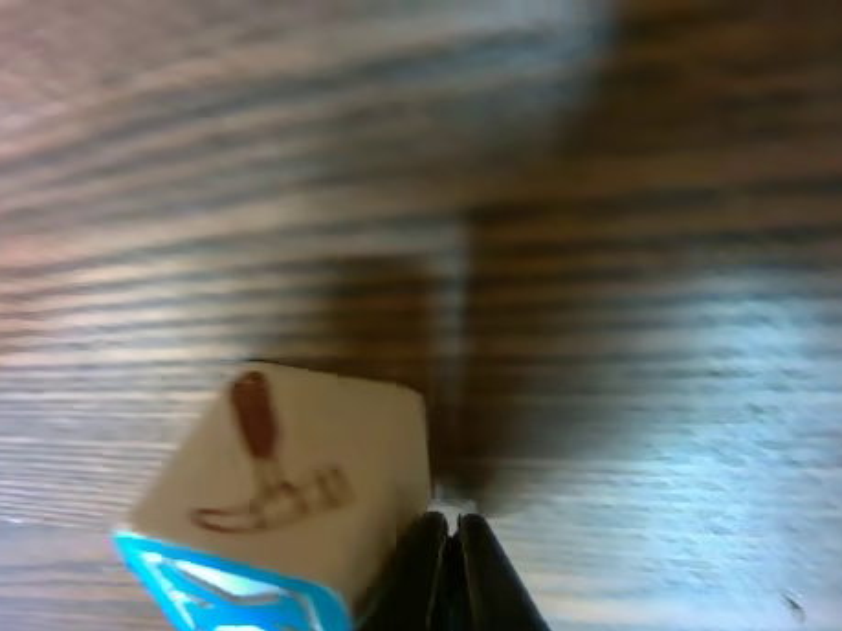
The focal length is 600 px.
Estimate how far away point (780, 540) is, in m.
0.086
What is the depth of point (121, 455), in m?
0.121
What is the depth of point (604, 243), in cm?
6.4
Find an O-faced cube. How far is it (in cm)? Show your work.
Pixel: (277, 507)
Edge pixels: (189, 435), (379, 570)
Size in the image = √((379 − 189)² + (570 − 435)²) = 233 px
Actual size ≈ 3.2 cm
Depth = focal length × actual size ÷ size in the image = 600 × 3.2 ÷ 233 = 8.2 cm
